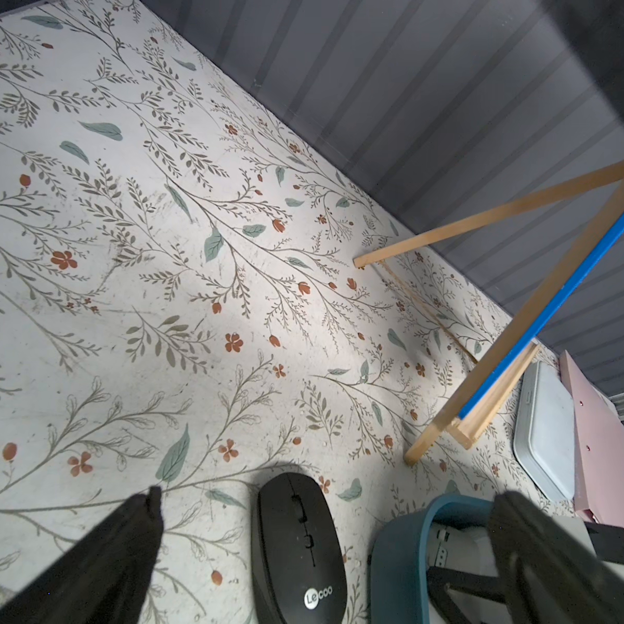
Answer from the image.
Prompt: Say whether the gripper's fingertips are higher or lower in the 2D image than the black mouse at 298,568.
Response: The gripper's fingertips are higher in the 2D image.

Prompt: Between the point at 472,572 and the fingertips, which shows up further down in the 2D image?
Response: In the 2D image, the point at 472,572 appears further down.

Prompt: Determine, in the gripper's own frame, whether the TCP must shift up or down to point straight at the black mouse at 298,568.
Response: Move down.

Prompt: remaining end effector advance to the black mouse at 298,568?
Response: The black mouse at 298,568: 62 mm.

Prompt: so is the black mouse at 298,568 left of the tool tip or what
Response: Yep

